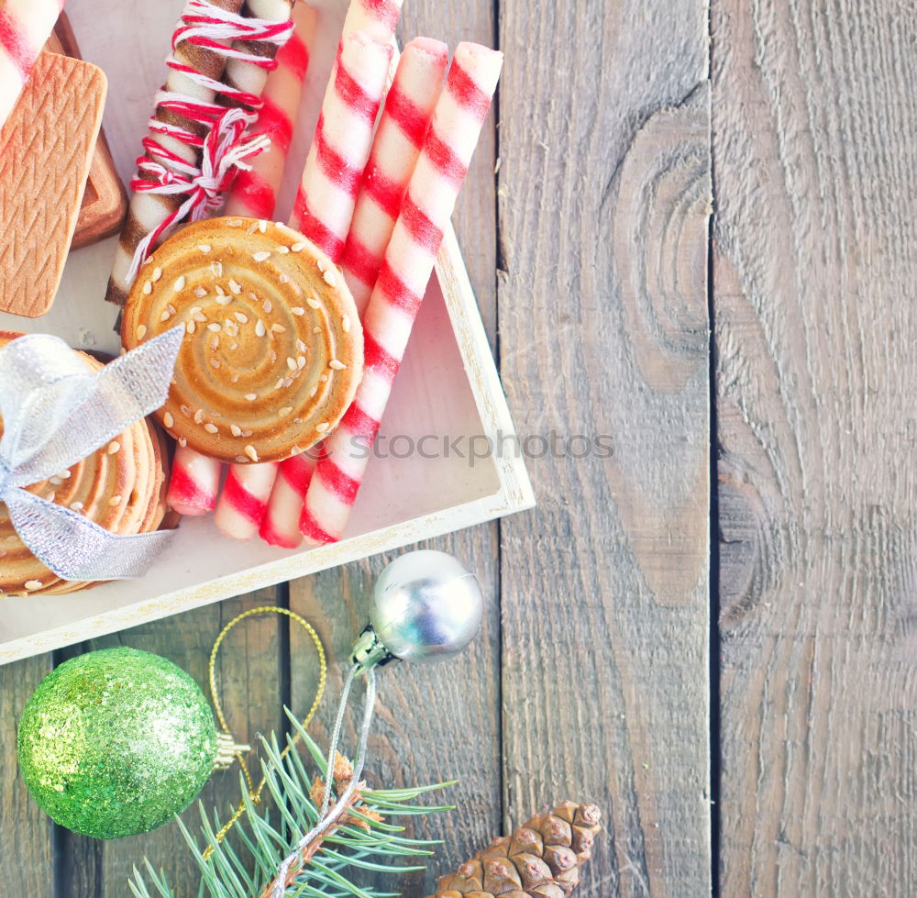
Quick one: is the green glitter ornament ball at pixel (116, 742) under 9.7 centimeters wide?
yes
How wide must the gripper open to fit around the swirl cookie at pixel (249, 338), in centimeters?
~6.3 centimeters
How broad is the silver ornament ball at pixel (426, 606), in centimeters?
~2.9 centimeters
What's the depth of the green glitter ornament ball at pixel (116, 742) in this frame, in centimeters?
~31.6 centimeters
